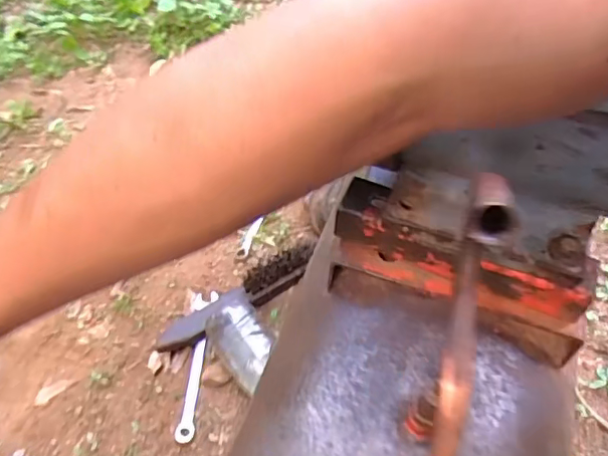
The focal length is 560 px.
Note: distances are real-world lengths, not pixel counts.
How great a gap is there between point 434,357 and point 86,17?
3.079 ft

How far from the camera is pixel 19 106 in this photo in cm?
91.3

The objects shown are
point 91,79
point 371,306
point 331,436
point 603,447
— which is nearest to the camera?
point 331,436

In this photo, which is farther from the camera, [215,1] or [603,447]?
[215,1]

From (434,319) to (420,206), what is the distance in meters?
0.078

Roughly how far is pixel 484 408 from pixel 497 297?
0.070 m

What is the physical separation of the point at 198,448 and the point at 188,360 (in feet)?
0.343

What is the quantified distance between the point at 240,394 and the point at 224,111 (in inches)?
20.50

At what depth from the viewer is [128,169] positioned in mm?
197

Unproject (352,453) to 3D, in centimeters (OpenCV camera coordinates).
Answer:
(2.8, 13.1, 32.8)

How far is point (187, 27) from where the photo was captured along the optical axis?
1043mm

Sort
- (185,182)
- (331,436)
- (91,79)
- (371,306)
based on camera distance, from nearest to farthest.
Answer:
(185,182)
(331,436)
(371,306)
(91,79)

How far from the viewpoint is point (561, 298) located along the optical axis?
1.144 feet

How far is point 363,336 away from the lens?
0.380 metres

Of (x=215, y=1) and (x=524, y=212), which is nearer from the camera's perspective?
(x=524, y=212)

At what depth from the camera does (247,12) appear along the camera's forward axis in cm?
110.1

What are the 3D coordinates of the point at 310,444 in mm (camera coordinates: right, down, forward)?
(4, 131, 342)

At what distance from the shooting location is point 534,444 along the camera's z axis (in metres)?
0.355

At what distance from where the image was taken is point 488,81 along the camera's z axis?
17.5 cm

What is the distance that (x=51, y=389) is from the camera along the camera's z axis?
2.172ft

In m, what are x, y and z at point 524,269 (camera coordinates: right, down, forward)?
(0.134, 0.026, 0.344)

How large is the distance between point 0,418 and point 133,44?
681 millimetres

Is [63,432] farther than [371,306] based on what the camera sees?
Yes
